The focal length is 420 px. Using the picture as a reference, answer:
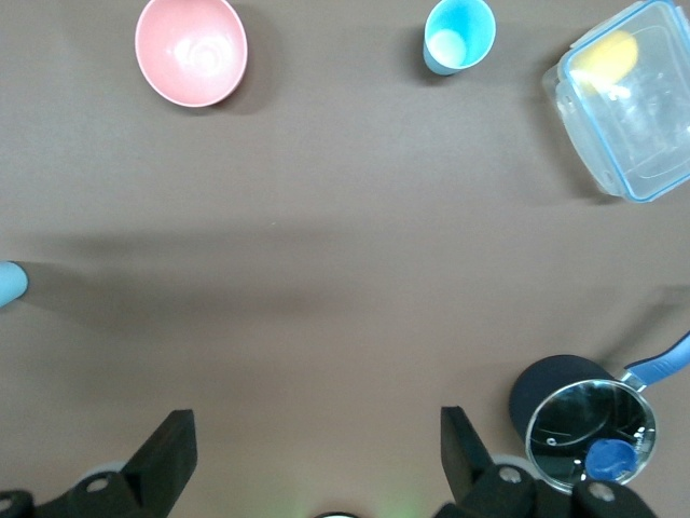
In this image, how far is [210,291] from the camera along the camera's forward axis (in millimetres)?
616

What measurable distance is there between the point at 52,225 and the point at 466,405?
67.4 centimetres

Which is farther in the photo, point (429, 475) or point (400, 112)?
point (429, 475)

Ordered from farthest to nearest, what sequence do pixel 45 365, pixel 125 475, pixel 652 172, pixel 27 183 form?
pixel 45 365 → pixel 27 183 → pixel 652 172 → pixel 125 475

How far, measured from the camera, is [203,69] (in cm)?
54.1

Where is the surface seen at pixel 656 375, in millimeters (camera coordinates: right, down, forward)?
(406, 150, 544)

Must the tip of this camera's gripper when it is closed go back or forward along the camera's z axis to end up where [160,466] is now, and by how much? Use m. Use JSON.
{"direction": "back", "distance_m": 0.044}

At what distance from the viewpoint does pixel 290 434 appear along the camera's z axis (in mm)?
665

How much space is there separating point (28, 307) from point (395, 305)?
558 millimetres

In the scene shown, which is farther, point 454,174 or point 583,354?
point 583,354

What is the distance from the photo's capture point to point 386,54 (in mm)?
537

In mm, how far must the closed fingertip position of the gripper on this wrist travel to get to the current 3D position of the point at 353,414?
522

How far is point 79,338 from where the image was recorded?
25.25 inches

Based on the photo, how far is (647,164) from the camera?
1.693 feet

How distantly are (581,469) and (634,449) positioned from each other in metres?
0.077

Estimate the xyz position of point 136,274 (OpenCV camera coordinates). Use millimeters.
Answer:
(-313, 21, 615)

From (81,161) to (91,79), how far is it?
0.111 meters

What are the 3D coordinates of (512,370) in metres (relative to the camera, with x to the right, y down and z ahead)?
(0.249, 0.166, 0.627)

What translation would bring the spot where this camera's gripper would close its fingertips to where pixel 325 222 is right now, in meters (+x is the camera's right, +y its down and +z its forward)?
(-0.021, -0.113, 0.424)

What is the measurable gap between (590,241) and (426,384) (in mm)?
314

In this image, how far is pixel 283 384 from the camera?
25.42 inches

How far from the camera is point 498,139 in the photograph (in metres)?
0.555

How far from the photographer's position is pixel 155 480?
0.388 feet

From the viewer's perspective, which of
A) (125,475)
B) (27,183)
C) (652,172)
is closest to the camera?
(125,475)

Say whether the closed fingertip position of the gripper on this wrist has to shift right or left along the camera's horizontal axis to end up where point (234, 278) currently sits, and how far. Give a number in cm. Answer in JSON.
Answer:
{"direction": "left", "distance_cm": 15.5}

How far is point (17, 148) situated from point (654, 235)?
2.948ft

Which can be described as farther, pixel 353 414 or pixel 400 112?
pixel 353 414
